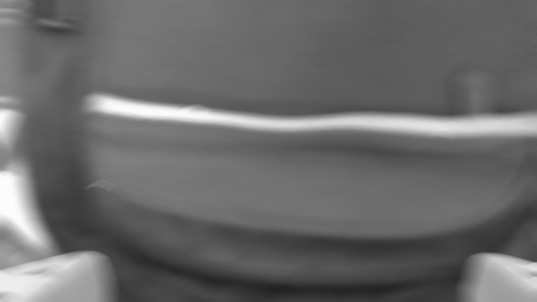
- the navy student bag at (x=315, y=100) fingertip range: 11 centimetres.
